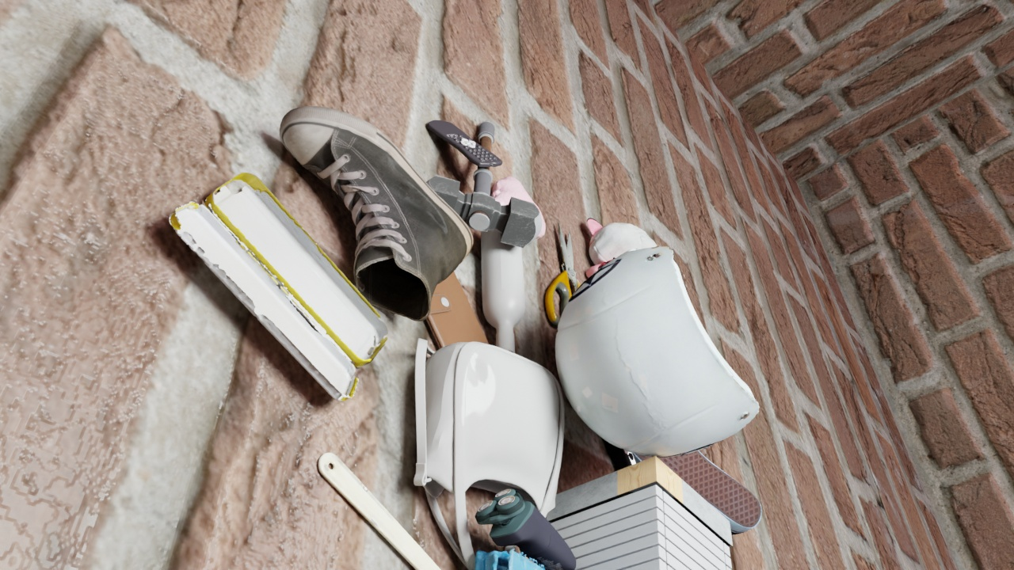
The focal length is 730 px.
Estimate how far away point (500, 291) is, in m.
0.866
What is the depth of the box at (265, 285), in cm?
64.0
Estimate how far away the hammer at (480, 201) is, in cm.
99.2
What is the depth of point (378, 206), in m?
0.680
